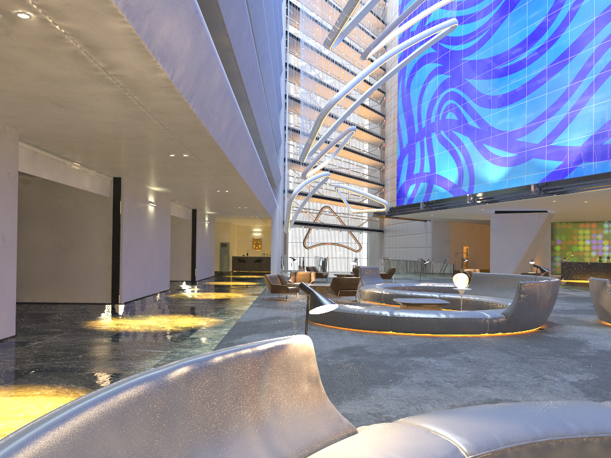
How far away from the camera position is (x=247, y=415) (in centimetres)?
264

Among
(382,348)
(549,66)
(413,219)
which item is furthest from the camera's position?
(413,219)

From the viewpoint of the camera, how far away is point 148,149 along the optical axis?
34.2 feet

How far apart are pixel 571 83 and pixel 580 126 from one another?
214 centimetres

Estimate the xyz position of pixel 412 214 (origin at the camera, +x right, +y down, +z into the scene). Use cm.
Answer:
(767, -234, 3785)

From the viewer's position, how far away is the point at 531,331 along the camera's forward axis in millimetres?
10125

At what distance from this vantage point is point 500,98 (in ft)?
95.3

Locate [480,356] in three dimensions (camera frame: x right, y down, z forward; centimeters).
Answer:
(251, 158, 761)

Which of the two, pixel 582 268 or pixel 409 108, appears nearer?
pixel 582 268

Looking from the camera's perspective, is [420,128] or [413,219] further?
[413,219]

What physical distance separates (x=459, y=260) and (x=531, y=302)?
1483 inches

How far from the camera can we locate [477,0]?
31.2m

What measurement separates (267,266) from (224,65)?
23.6 meters

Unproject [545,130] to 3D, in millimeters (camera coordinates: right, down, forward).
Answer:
(11746, -5684, 25864)

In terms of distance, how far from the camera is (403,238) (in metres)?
52.5

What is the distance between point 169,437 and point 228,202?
19.9 m

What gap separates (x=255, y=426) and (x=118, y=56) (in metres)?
4.29

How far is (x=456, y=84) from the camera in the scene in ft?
108

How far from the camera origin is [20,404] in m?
5.05

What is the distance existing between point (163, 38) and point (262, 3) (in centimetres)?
1240

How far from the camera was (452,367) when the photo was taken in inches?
270

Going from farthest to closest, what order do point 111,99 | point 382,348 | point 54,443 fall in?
point 382,348 > point 111,99 > point 54,443

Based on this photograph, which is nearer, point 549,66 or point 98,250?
point 98,250
